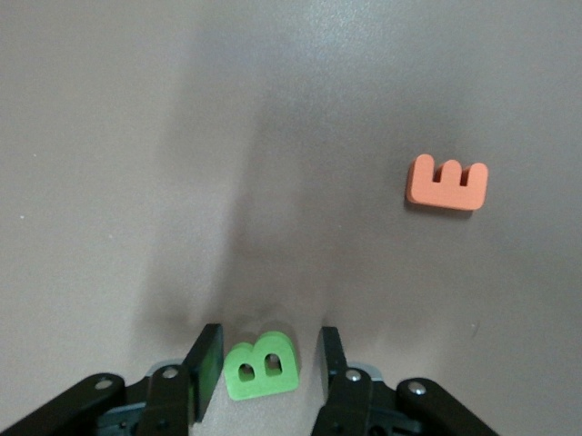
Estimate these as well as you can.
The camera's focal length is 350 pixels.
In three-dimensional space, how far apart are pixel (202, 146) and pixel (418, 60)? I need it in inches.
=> 4.1 in
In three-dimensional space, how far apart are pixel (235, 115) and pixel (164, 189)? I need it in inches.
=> 1.8 in
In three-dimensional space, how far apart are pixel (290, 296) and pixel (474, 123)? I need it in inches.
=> 4.5 in
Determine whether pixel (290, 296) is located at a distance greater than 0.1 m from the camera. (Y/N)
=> Y
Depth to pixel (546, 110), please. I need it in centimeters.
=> 15.7 cm
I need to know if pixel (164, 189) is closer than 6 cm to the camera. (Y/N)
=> N
